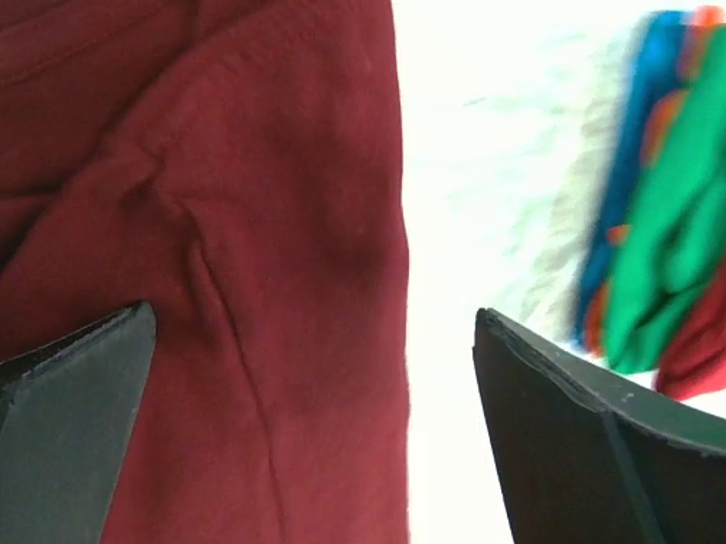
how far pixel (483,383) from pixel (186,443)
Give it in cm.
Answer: The distance is about 8.6 cm.
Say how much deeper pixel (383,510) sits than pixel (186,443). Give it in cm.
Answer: Estimated 8.2 cm.
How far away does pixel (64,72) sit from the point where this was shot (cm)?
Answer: That's 11.6 cm.
